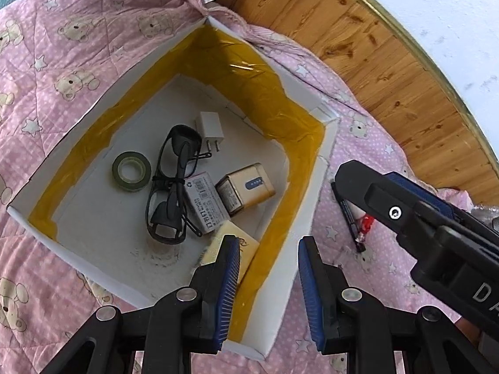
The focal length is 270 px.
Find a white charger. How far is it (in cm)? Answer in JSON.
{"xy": [207, 122], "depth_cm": 35.1}
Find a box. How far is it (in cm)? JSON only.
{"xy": [276, 122], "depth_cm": 39.3}
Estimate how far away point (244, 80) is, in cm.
35.1
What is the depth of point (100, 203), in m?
0.254
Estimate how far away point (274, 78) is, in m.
0.332
